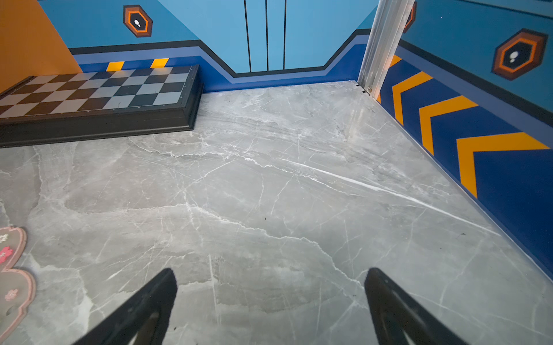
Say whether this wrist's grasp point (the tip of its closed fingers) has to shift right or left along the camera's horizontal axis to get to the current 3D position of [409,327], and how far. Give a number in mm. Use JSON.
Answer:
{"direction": "right", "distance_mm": 48}

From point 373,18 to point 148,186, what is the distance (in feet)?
1.591

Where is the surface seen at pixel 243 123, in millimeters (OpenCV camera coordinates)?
(-43, -67, 318)

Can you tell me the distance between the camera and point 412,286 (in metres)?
0.160

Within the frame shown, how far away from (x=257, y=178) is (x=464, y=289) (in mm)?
207

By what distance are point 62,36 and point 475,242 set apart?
0.637 metres

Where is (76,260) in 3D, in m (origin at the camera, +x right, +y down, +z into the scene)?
(-0.175, 0.080, 0.176)

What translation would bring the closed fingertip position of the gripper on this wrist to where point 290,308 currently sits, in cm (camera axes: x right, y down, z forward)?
(1.7, 5.3, 5.8)

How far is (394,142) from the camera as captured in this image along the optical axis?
0.280 metres

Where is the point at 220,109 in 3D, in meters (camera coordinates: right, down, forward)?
(-0.089, -0.097, 0.349)

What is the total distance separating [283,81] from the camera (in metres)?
0.440

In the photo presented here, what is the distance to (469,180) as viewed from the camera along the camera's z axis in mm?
277

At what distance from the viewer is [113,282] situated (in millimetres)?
164

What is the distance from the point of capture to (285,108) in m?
0.347

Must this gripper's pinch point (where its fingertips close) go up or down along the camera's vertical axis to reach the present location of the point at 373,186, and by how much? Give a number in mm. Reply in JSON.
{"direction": "up", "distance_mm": 29}

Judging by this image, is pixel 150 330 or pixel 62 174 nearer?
pixel 150 330

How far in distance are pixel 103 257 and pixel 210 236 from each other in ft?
0.317

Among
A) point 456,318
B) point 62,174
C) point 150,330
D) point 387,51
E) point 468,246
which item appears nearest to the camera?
point 150,330

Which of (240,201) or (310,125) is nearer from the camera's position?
(240,201)

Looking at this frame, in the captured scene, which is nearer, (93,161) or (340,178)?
(340,178)

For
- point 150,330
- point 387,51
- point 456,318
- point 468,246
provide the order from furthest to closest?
1. point 387,51
2. point 468,246
3. point 456,318
4. point 150,330

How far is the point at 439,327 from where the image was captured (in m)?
0.060

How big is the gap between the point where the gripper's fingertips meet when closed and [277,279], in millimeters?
82

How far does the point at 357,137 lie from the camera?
0.289 meters

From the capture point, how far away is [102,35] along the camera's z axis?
0.342 m

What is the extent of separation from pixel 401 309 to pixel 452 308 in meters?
0.136

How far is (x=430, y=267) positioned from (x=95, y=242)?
310 mm
